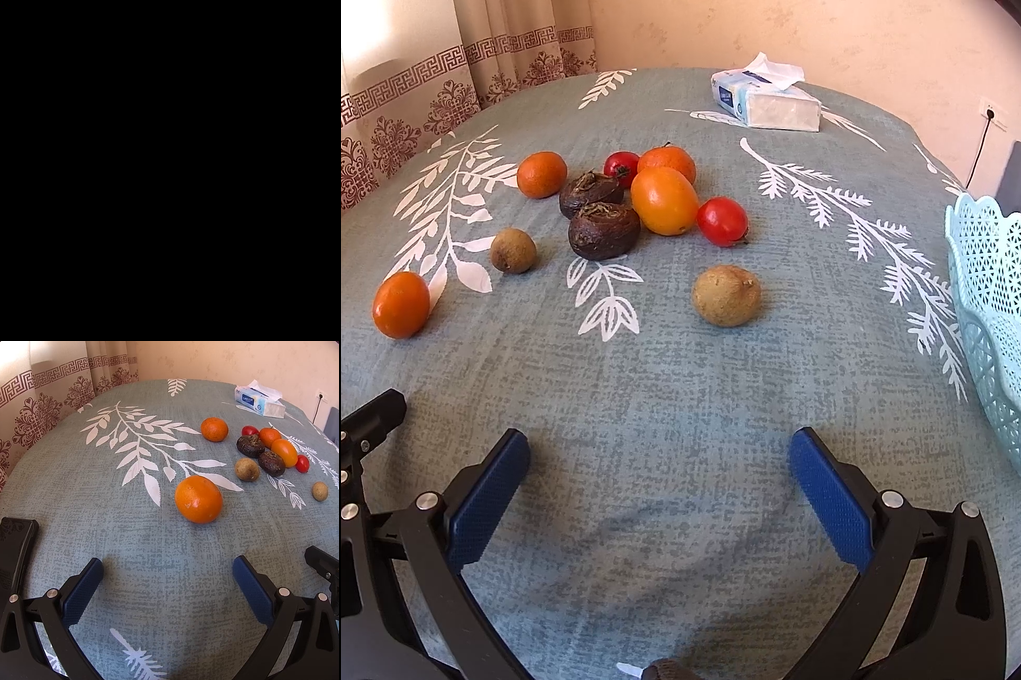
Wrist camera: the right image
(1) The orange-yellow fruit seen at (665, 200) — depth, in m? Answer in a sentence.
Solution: The range from the camera to the orange-yellow fruit seen at (665, 200) is 0.157 m.
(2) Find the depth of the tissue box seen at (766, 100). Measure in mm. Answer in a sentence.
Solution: The camera sees the tissue box seen at (766, 100) at a depth of 253 mm.
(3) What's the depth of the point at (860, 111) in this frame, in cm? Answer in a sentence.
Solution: Looking through the camera, the point at (860, 111) is about 34.7 cm away.
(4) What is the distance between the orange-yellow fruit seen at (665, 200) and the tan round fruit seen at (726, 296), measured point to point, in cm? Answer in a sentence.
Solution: The vector from the orange-yellow fruit seen at (665, 200) to the tan round fruit seen at (726, 296) has a length of 6.9 cm.
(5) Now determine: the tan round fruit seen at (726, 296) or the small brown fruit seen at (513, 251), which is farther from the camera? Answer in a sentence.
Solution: Ranking the tan round fruit seen at (726, 296) and the small brown fruit seen at (513, 251) by depth, the farther comes out as the small brown fruit.
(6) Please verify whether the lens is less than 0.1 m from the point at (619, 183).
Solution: no
